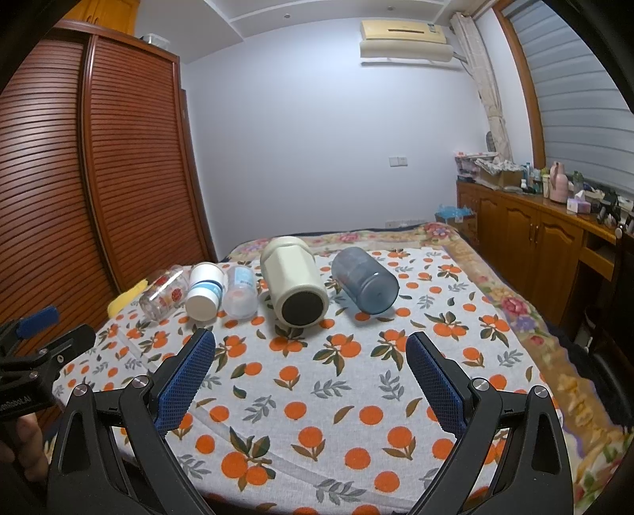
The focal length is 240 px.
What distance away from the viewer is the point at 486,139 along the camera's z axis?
67.09 inches

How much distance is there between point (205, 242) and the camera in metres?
1.444

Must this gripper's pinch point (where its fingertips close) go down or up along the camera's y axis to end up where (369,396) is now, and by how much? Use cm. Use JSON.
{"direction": "down", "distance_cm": 8.9}

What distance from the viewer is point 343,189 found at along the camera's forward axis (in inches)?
84.56

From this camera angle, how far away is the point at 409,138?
1.880 m

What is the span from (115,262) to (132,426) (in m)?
0.993

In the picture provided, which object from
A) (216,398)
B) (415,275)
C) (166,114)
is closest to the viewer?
(216,398)

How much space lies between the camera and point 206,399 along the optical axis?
0.688ft

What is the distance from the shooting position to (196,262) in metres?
1.323

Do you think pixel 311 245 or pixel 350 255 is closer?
pixel 350 255

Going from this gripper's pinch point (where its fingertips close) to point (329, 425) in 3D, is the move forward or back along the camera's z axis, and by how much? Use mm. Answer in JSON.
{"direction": "forward", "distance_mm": 48}

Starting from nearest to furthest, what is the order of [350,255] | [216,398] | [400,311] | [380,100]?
1. [216,398]
2. [400,311]
3. [350,255]
4. [380,100]

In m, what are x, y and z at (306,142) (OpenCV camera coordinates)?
(-0.037, -1.078, 2.001)

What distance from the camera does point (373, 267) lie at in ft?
1.026

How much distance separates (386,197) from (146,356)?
2207 mm

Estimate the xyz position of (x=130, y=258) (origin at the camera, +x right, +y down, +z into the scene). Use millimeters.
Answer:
(-755, -18, 821)

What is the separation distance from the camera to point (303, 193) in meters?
2.197

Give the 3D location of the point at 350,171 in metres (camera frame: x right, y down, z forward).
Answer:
(0.358, -0.820, 2.074)

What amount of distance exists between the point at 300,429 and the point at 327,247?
1.210 m

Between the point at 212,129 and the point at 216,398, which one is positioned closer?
the point at 216,398

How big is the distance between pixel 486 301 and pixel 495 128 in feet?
6.778

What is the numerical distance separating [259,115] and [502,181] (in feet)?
6.857

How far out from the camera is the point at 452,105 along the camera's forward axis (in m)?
1.664

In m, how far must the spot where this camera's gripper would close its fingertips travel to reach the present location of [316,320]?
0.184

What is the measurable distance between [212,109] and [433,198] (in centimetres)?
232.5

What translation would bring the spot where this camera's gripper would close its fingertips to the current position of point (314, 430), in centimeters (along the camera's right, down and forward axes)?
(0.2, 10.8, 4.5)

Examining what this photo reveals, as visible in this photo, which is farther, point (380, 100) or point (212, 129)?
point (212, 129)
